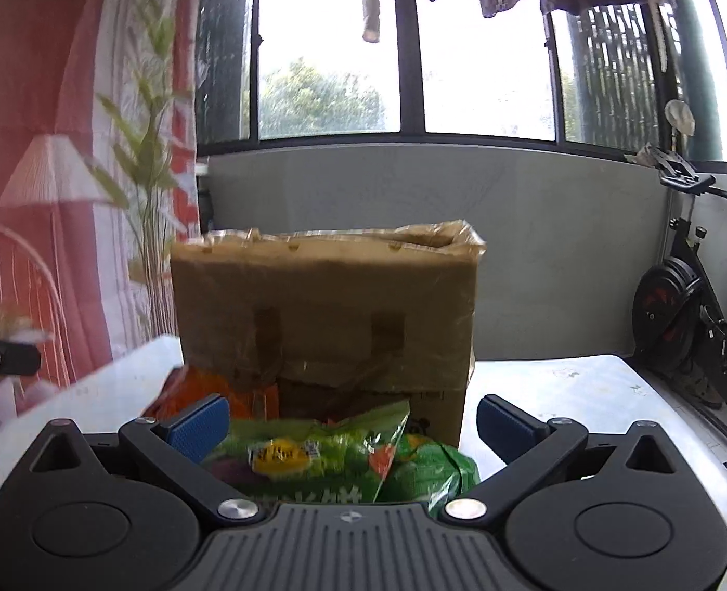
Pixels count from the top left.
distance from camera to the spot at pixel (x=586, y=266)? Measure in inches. about 63.1 in
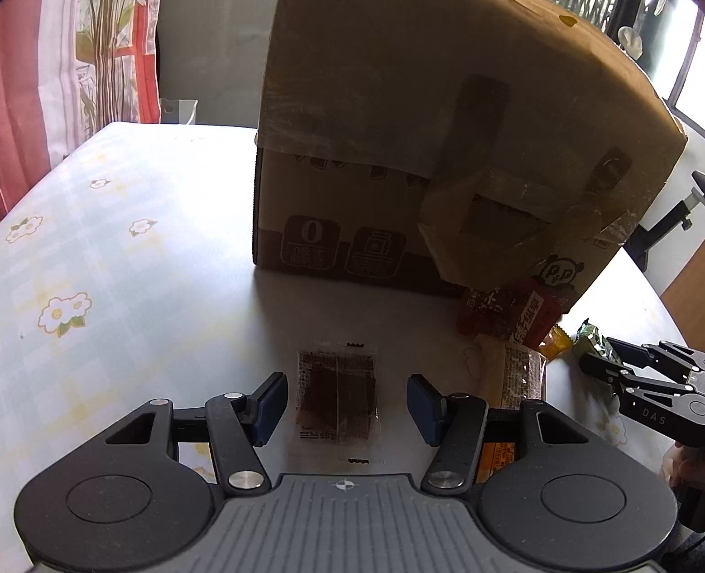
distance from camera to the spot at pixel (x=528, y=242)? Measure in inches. about 7.7 in
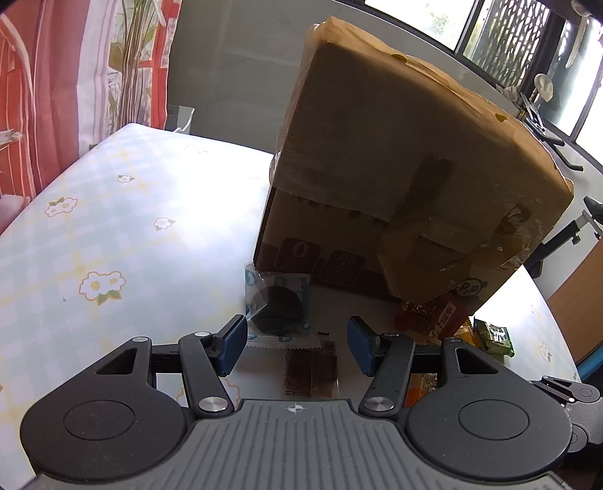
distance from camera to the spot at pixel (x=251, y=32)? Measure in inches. about 39.5 in
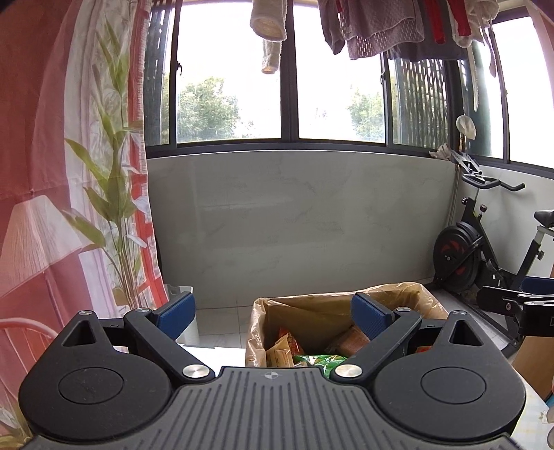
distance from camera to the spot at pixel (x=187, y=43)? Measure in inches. about 48.4 in
